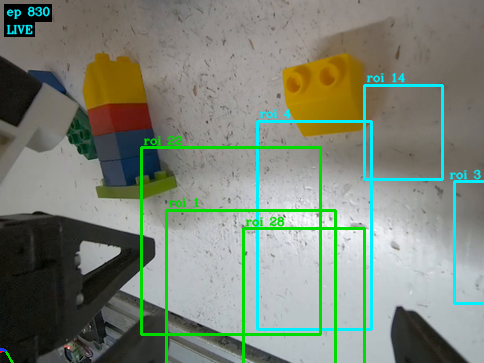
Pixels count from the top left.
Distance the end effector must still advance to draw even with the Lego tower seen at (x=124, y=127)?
0.132 meters

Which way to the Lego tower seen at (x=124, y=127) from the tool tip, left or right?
Left

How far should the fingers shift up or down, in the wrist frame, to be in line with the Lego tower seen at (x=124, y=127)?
Up: 0.030 meters

